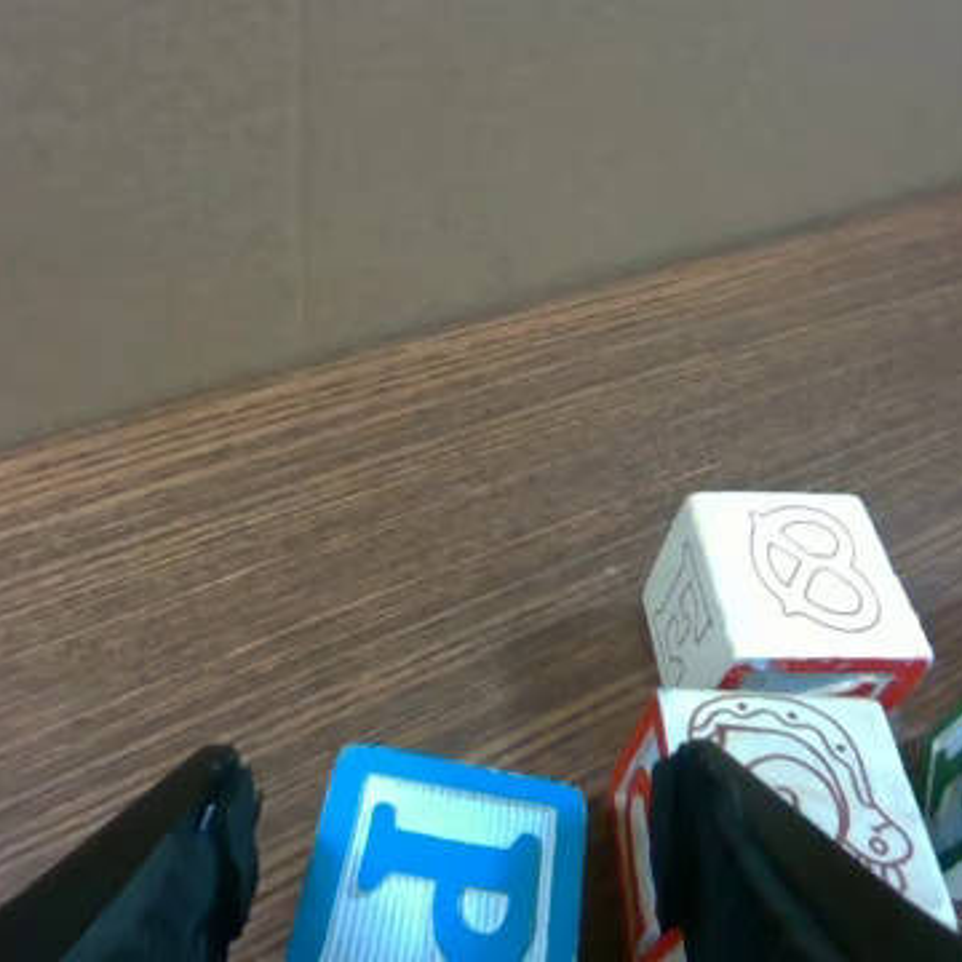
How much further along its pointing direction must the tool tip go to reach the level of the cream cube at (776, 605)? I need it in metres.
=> 0.038 m.
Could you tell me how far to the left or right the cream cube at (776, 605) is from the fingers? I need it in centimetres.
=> 4.7 cm to the right.
